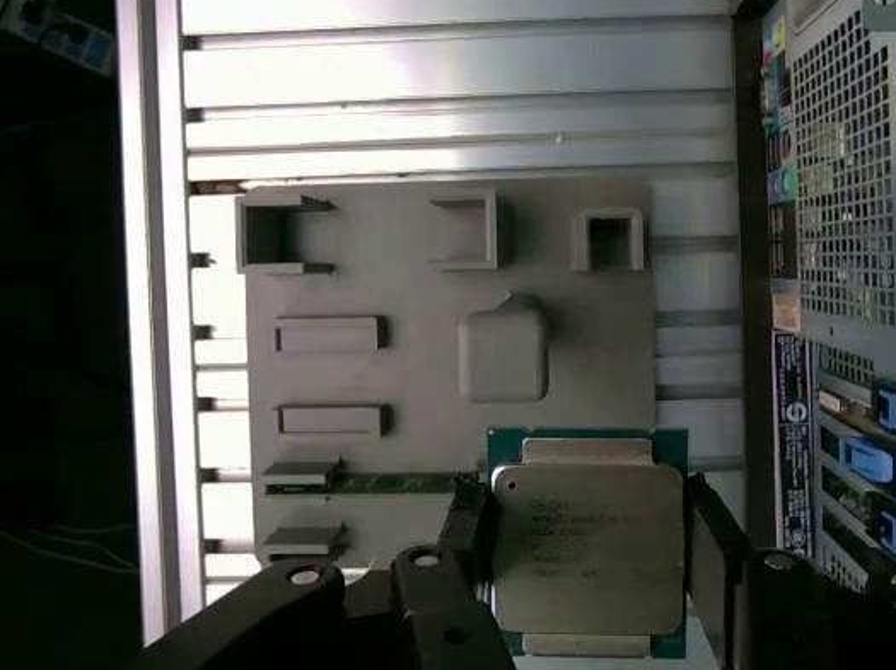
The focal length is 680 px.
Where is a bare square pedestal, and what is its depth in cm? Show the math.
Location: (504, 355)
Edges: (459, 348), (546, 348)
Size in pixels = 546 − 459 = 87 px
True size ≈ 2.8 cm
Distance = focal length × true size / size in pixels = 680 × 2.8 / 87 = 21.9 cm
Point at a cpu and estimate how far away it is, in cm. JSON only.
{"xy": [589, 534], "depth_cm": 15.1}
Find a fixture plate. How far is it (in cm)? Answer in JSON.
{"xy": [393, 415], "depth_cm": 36.2}
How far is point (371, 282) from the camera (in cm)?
36.1
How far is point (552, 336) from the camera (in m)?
0.36
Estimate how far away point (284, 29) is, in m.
0.37
